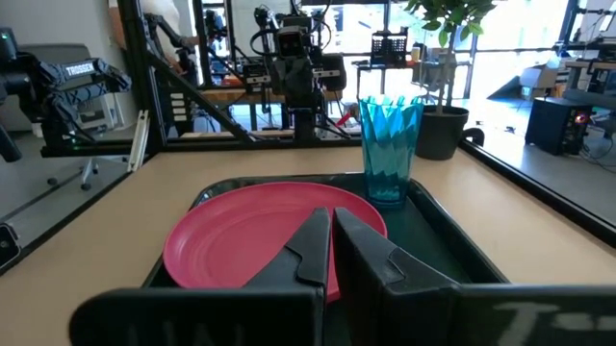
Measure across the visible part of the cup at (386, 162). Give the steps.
Actual size ≈ 16.3 cm
Opposite edges: (382, 206), (392, 97)
Apparent size = √((392 - 382)² + (206 - 97)²) = 109 px
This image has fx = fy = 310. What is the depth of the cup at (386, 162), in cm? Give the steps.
Depth = focal length · actual size / apparent size = 310 · 16.3 / 109 = 46.4 cm
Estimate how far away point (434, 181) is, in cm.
58.3
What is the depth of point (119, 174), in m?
0.698
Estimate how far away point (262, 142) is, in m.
0.797
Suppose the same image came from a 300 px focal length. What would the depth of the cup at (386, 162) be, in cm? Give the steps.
Depth = focal length · actual size / apparent size = 300 · 16.3 / 109 = 44.9 cm
